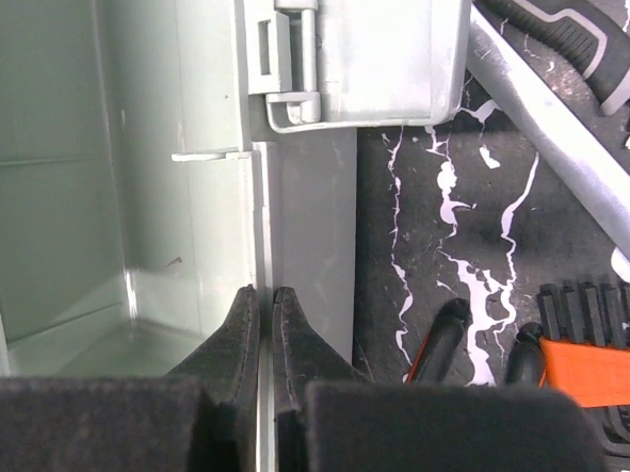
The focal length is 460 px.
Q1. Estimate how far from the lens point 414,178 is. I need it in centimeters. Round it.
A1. 23 cm.

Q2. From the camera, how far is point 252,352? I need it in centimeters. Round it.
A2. 9 cm.

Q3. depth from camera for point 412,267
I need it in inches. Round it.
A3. 9 in.

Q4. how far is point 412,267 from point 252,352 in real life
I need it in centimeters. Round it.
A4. 16 cm.

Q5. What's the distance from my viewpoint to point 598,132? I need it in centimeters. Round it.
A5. 19 cm.

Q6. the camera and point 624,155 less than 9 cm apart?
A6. No.

